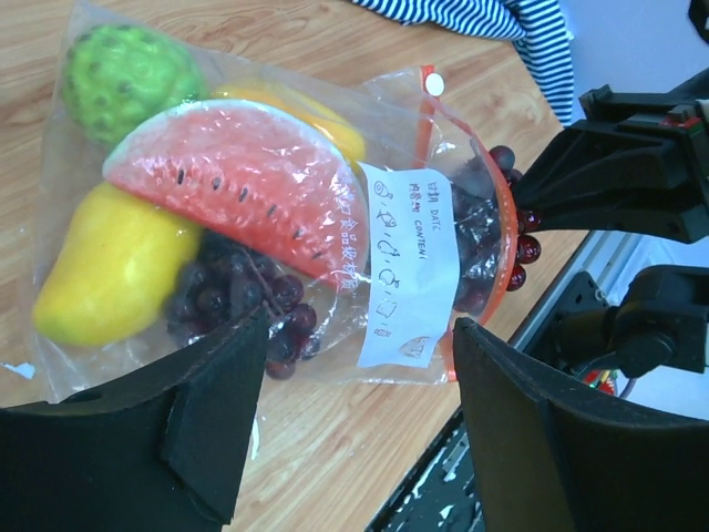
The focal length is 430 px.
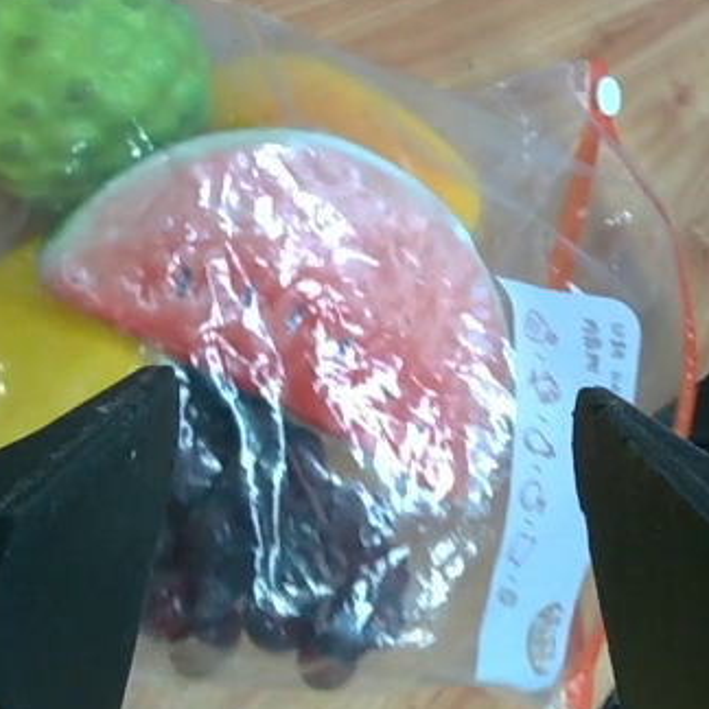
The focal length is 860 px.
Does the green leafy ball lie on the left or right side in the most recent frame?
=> left
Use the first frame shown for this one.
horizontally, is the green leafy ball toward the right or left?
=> left
